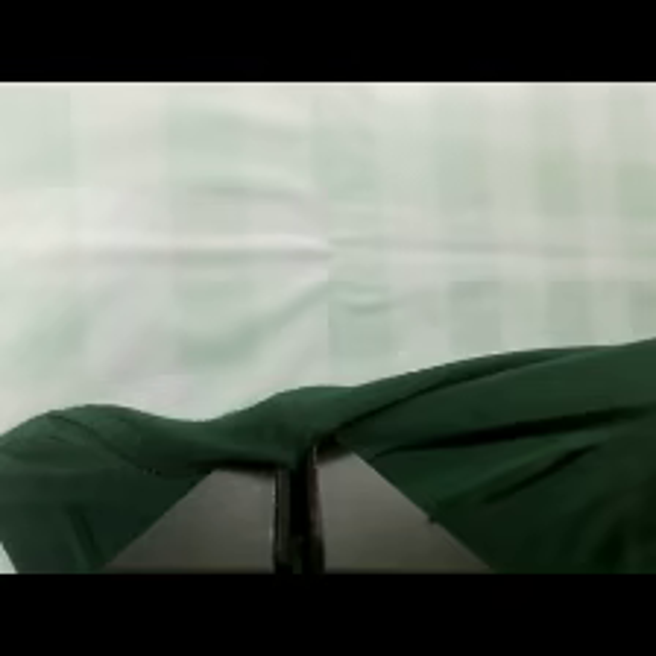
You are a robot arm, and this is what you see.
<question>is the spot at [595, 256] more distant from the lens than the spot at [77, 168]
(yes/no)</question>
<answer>yes</answer>
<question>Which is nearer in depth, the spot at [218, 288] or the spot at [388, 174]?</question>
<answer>the spot at [218, 288]</answer>
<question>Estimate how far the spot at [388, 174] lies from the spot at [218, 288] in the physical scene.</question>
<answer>11.7 cm</answer>
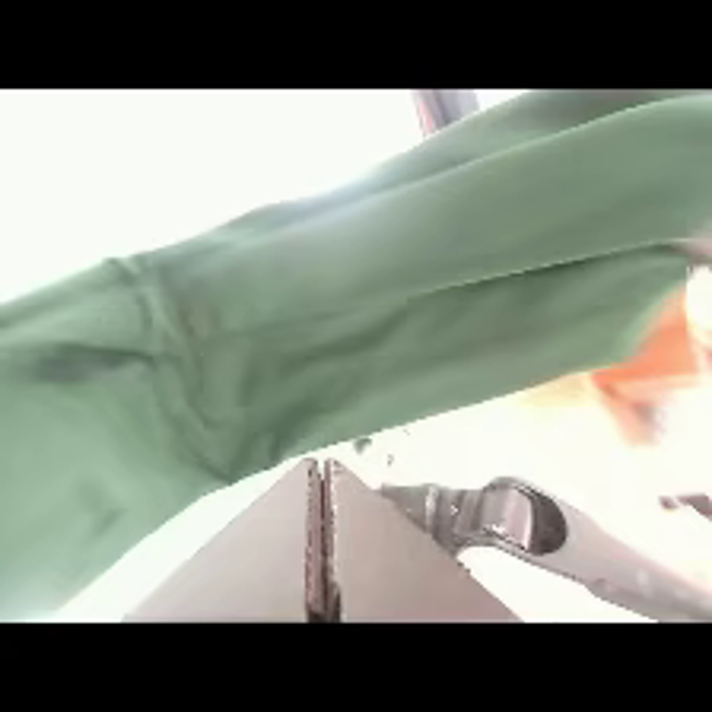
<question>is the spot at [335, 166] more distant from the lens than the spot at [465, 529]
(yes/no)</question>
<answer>yes</answer>
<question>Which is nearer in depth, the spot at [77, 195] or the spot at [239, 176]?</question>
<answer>the spot at [77, 195]</answer>
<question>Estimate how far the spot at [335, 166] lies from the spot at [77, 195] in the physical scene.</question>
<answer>34.3 cm</answer>
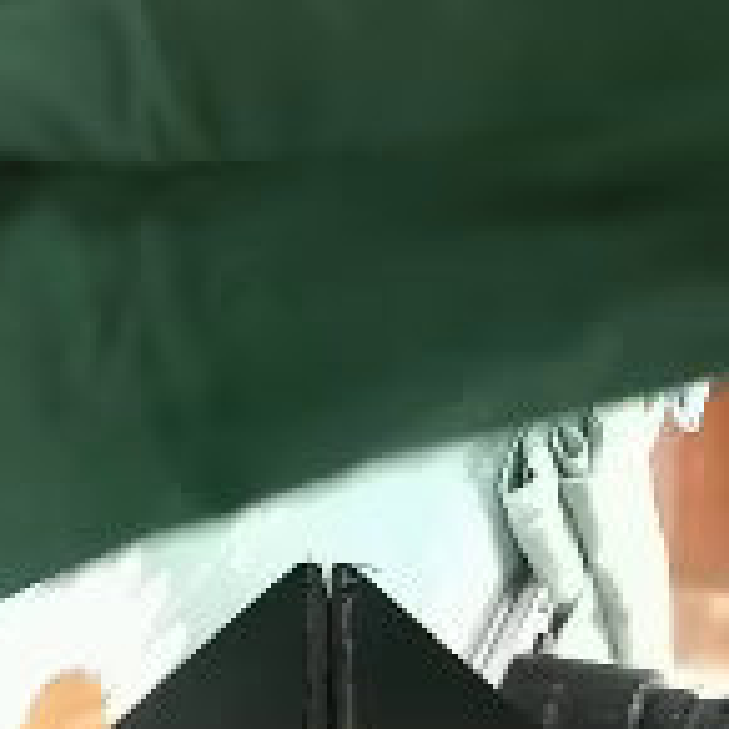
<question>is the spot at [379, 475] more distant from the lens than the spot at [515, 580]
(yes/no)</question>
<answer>no</answer>
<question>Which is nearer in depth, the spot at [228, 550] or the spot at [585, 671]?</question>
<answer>the spot at [228, 550]</answer>
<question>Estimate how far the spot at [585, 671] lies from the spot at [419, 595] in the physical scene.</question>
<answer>11.0 cm</answer>
